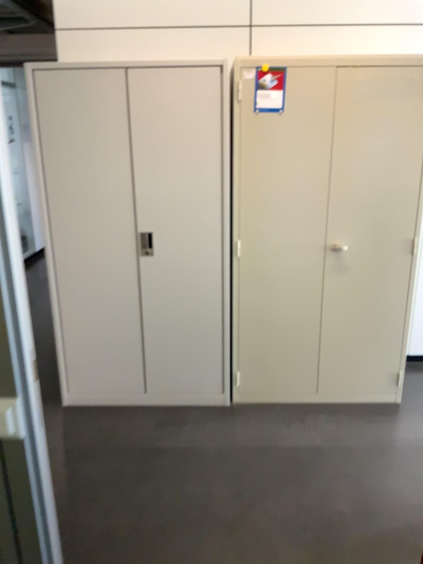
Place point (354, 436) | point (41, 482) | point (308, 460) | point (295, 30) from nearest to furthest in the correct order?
point (41, 482)
point (308, 460)
point (354, 436)
point (295, 30)

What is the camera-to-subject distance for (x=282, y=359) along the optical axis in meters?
2.80

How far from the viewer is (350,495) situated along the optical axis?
2098mm

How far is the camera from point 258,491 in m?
2.12

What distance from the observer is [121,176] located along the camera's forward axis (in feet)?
8.13

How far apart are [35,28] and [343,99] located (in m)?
2.29

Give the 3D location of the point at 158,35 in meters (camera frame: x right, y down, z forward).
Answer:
(-0.30, -1.39, 2.75)

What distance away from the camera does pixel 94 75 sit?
233cm

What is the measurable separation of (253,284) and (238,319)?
0.75 feet

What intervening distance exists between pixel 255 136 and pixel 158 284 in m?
0.94

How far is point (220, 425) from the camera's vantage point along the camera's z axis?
8.65ft

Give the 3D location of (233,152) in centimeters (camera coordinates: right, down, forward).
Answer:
(12, -64, 245)

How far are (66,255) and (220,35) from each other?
1551 millimetres

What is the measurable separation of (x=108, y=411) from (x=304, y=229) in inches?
60.1

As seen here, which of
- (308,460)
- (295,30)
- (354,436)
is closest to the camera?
(308,460)

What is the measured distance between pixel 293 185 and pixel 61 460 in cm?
181

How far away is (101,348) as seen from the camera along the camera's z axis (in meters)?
2.78

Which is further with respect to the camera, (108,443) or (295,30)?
(295,30)

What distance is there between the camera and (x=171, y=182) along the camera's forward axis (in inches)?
97.5

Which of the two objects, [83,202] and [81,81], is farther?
[83,202]

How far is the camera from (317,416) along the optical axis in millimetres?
2705

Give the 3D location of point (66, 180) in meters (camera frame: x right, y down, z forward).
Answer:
(-0.76, -0.50, 2.50)

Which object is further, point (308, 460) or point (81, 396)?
point (81, 396)
